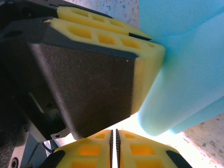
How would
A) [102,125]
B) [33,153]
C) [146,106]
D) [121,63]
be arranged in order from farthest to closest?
[33,153], [146,106], [102,125], [121,63]

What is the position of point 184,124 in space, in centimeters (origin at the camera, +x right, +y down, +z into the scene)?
(4.6, 2.5, 8.7)

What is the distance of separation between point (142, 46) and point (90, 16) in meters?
0.038

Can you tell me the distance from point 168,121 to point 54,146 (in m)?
0.452

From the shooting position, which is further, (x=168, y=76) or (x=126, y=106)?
(x=168, y=76)

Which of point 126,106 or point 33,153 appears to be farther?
point 33,153

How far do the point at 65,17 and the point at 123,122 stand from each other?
0.106 m

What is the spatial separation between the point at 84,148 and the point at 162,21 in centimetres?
8.5

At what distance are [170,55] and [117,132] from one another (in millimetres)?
57

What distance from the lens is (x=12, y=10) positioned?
6.3cm

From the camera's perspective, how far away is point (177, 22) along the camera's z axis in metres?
0.077

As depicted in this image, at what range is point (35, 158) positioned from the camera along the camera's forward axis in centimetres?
40.1

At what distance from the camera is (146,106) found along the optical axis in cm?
10.9

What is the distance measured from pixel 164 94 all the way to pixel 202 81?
0.025 meters

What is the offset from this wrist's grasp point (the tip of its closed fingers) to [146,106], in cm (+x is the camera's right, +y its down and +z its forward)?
(2.6, -1.8, 1.5)

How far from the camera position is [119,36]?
0.216ft

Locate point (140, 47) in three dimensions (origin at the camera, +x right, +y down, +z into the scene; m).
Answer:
(0.013, -0.018, 0.064)

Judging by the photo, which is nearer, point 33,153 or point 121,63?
point 121,63

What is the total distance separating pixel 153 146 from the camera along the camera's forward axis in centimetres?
6.6

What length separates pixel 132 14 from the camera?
9.9cm

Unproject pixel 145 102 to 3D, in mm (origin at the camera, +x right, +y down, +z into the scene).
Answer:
(26, 13, 108)

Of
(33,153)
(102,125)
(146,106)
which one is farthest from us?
(33,153)

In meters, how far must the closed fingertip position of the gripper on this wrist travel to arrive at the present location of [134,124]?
0.038

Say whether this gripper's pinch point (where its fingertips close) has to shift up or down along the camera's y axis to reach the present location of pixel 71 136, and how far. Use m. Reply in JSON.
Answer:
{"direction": "down", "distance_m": 0.076}

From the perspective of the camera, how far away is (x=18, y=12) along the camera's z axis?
2.53 inches

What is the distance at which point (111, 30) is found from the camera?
2.99 inches

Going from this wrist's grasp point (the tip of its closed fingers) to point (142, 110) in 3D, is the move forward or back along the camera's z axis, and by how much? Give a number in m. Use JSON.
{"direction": "forward", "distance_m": 0.020}
